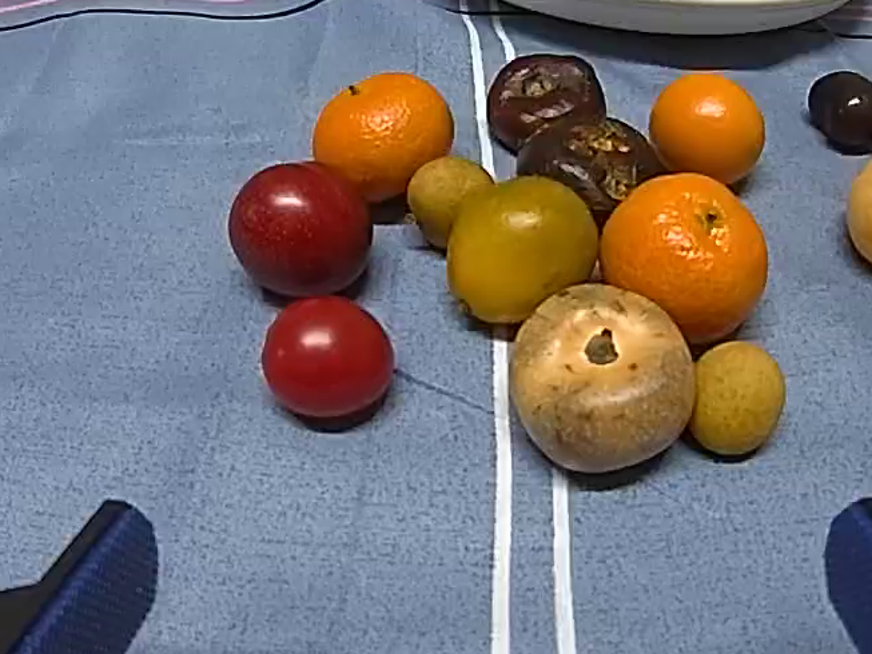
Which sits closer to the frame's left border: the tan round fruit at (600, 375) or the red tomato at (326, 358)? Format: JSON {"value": "the red tomato"}
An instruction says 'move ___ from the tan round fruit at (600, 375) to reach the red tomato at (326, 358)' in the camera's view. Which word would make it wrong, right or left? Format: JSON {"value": "right"}
